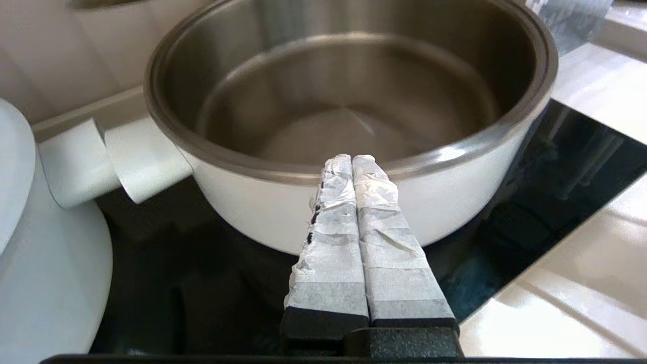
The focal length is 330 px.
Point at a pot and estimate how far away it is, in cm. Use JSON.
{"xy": [293, 81], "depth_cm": 37.6}
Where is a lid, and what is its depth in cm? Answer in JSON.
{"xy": [16, 137], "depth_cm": 22.3}
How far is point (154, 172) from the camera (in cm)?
23.5
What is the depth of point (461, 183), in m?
0.208
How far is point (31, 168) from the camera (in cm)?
20.5
